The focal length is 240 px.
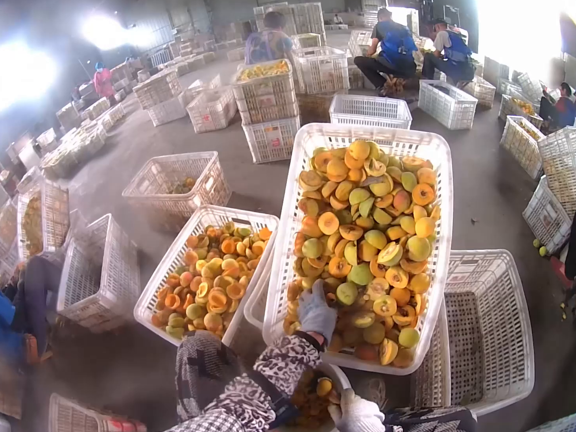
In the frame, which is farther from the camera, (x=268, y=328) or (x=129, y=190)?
(x=129, y=190)

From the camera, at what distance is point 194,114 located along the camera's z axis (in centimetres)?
192.0

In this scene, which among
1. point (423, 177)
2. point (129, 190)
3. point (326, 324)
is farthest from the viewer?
point (129, 190)

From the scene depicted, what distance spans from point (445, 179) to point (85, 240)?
1.616m

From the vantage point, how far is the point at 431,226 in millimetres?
446

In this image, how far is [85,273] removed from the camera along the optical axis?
37.36 inches

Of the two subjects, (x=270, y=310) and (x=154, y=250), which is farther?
(x=154, y=250)

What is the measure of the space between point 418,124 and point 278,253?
6.659 ft

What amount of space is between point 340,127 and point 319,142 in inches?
4.01

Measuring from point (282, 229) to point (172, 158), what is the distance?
3.379 ft

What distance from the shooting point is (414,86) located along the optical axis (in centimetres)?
179.3

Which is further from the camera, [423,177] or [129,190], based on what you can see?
[129,190]

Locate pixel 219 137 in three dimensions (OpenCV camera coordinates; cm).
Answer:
(-58.1, -68.3, 194.0)

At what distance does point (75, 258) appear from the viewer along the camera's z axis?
0.919 meters

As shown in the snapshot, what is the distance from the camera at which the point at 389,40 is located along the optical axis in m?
1.646

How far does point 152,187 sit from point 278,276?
1208 mm

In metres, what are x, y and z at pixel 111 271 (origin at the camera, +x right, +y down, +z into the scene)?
(-0.766, 0.238, 0.829)

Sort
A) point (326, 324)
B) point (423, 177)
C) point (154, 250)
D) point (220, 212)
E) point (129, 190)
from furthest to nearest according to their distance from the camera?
point (154, 250), point (129, 190), point (220, 212), point (423, 177), point (326, 324)

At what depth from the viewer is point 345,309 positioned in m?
0.514

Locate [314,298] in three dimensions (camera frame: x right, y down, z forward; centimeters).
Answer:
(5.7, 17.1, 48.4)

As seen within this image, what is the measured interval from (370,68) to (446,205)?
81.88 inches

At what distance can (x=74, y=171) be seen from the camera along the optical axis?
85.95 inches

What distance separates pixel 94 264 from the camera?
1.055 meters
